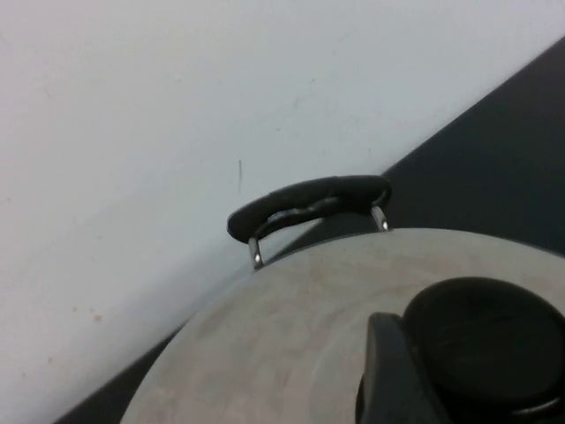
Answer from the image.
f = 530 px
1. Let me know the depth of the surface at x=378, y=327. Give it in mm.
Approx. 104 millimetres.
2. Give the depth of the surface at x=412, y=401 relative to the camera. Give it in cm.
Approx. 7.6 centimetres.
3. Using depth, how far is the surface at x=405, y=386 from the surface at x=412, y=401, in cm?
Approx. 0.4 centimetres.
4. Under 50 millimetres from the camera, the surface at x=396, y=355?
No.
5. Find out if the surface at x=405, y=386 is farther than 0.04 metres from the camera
Yes.
